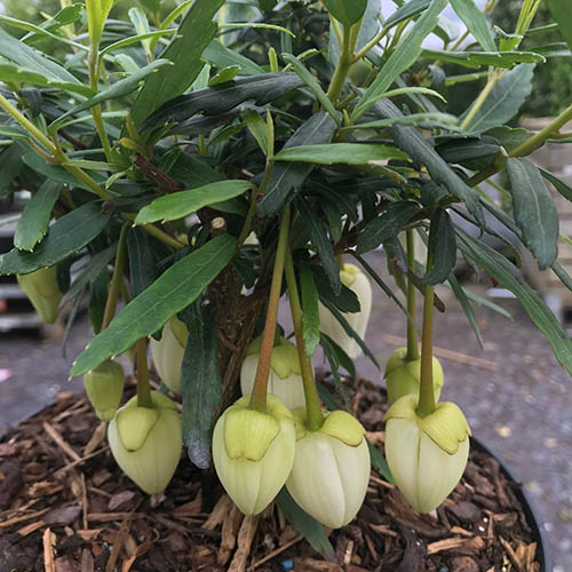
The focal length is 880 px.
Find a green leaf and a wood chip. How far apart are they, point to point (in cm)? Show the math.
Green leaf: pixel (159, 302), depth ≈ 18.4 cm
Wood chip: pixel (61, 442), depth ≈ 32.2 cm
Gap across the image ≈ 7.8 cm
Depth gap = 32.2 - 18.4 = 13.8 cm
Distance = sqrt(gap across the image^2 + depth gap^2) = sqrt(7.8^2 + 13.8^2) = 15.9 cm
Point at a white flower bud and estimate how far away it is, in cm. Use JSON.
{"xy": [254, 452], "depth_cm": 19.1}
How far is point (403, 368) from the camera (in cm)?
25.1
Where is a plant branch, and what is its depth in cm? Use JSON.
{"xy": [271, 317], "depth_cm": 19.6}
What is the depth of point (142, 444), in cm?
23.9
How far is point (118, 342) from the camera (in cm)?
17.9
